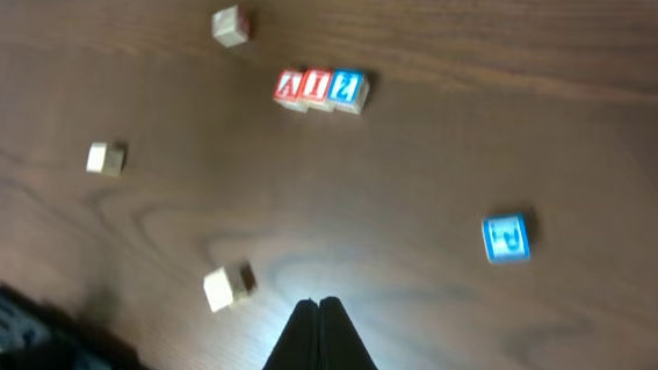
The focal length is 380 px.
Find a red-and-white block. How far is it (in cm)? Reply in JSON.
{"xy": [289, 84], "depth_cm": 39.2}
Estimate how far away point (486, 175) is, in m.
0.34
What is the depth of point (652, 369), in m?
0.27
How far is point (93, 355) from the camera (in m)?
0.45
